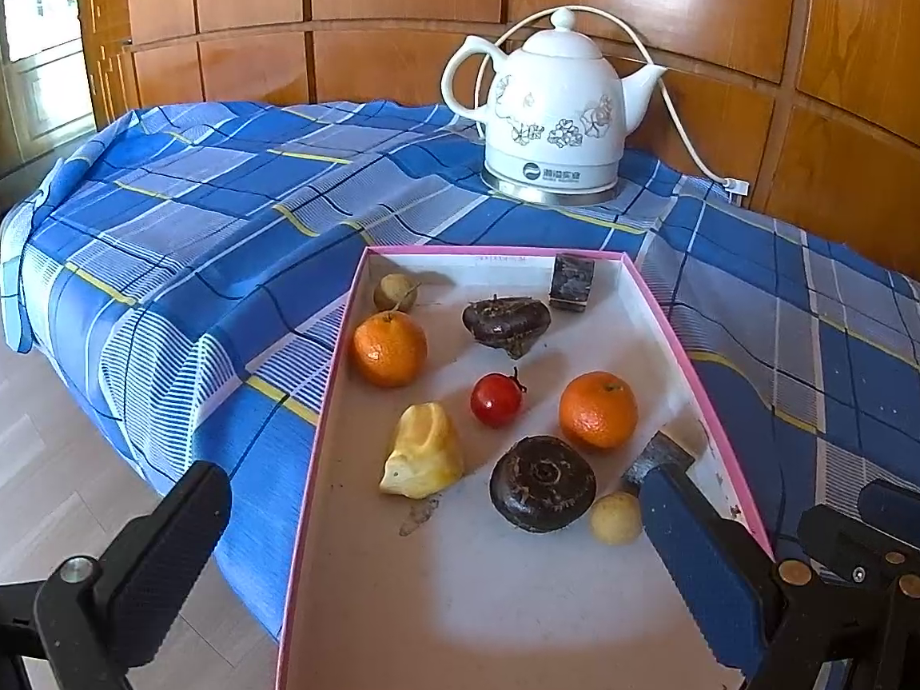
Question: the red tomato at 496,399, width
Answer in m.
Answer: 0.027 meters

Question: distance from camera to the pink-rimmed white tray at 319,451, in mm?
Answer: 202 millimeters

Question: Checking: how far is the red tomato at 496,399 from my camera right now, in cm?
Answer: 23.5 centimeters

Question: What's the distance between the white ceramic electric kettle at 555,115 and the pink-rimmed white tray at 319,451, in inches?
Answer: 14.5 inches

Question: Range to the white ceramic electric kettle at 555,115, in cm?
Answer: 42.1 centimeters

